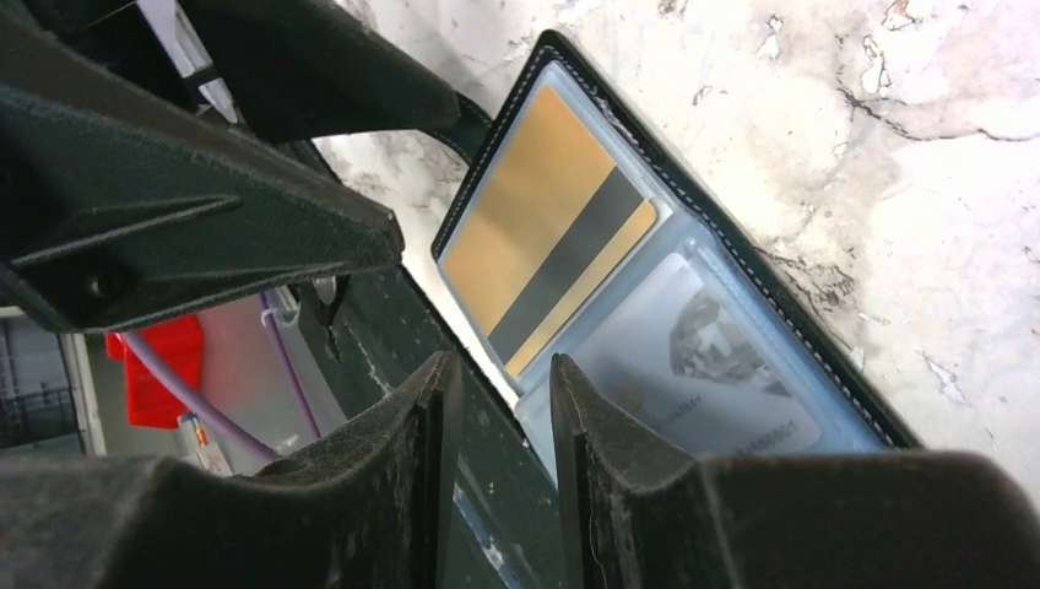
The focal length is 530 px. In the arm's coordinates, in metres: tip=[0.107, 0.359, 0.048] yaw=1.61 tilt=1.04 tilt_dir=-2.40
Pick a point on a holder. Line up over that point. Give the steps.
Holder: pixel (736, 246)
Where the gripper would land: (590, 343)
Offset right in the image ≈ 0.050 m
Offset up in the image ≈ 0.033 m
Image right, in the arm's axes = (cos(yaw), sin(yaw)) = (cos(1.61), sin(1.61)) = (-0.039, 0.999)
Image up, in the arm's axes = (-sin(yaw), cos(yaw)) = (-0.999, -0.039)
Move = offset right × image right + offset up × image up = 0.050 × (-0.039, 0.999) + 0.033 × (-0.999, -0.039) = (-0.035, 0.049) m
Goal = tip + move = (0.107, 0.359) + (-0.035, 0.049) = (0.072, 0.408) m
Length of the move = √((-0.035)² + 0.049²) = 0.060 m
Lined up to begin with (within 0.02 m)? 0.060 ≥ 0.02, so no
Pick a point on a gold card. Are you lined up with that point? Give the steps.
Gold card: pixel (546, 246)
Where the gripper would land: (590, 343)
Offset right in the image ≈ -0.009 m
Offset up in the image ≈ 0.031 m
Image right, in the arm's axes = (cos(yaw), sin(yaw)) = (cos(1.61), sin(1.61)) = (-0.039, 0.999)
Image up, in the arm's axes = (-sin(yaw), cos(yaw)) = (-0.999, -0.039)
Move = offset right × image right + offset up × image up = -0.009 × (-0.039, 0.999) + 0.031 × (-0.999, -0.039) = (-0.031, -0.010) m
Goal = tip + move = (0.107, 0.359) + (-0.031, -0.010) = (0.076, 0.349) m
Length of the move = √((-0.031)² + (-0.010)²) = 0.033 m
Lined up (within 0.02 m)? 0.033 ≥ 0.02, so no
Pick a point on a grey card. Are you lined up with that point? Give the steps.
Grey card: pixel (705, 356)
Where the gripper would land: (590, 343)
Offset right in the image ≈ 0.046 m
Offset up in the image ≈ 0.006 m, ignoring height (the point only appears below the landing spot because of the viewpoint)
Image right, in the arm's axes = (cos(yaw), sin(yaw)) = (cos(1.61), sin(1.61)) = (-0.039, 0.999)
Image up, in the arm's axes = (-sin(yaw), cos(yaw)) = (-0.999, -0.039)
Move = offset right × image right + offset up × image up = 0.046 × (-0.039, 0.999) + 0.006 × (-0.999, -0.039) = (-0.008, 0.046) m
Goal = tip + move = (0.107, 0.359) + (-0.008, 0.046) = (0.099, 0.405) m
Length of the move = √((-0.008)² + 0.046²) = 0.047 m
Lined up (within 0.02 m)? 0.047 ≥ 0.02, so no
